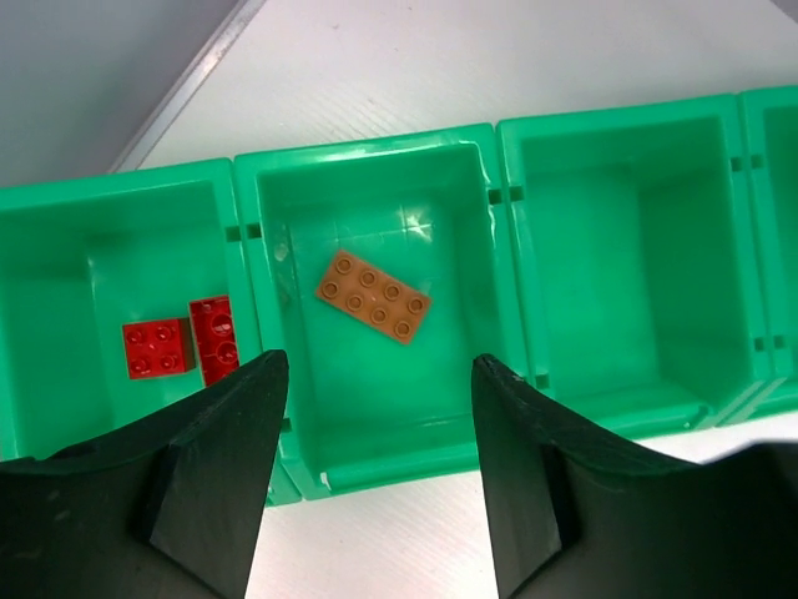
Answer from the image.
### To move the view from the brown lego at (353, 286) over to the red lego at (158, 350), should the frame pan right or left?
left

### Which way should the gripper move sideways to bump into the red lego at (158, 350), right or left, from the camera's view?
left

